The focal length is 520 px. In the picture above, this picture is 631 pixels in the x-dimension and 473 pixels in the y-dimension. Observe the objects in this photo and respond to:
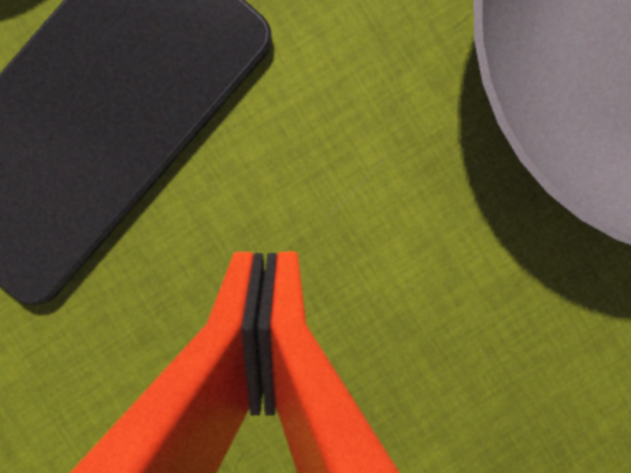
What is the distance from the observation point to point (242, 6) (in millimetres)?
205

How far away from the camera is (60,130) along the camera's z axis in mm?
203

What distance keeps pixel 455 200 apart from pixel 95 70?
155 mm

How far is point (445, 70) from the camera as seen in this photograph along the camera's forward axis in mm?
218

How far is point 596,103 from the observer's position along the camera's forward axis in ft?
0.711

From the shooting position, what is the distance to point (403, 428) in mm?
221

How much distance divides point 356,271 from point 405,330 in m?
0.033

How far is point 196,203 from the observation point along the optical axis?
215 millimetres

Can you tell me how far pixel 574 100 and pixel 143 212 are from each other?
18.5 centimetres

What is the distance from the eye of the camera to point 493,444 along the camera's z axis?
0.223 meters

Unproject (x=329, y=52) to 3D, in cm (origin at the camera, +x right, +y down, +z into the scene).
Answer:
(0.6, -7.6, 21.5)

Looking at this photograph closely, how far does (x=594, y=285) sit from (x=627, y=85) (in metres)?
0.085

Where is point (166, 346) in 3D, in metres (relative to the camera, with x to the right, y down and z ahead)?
(-0.062, 0.046, 0.216)

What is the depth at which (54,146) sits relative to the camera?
0.668ft

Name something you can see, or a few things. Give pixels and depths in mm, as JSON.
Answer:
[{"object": "phone", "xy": [82, 129], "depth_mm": 204}, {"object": "bowl", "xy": [628, 108], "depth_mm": 217}]
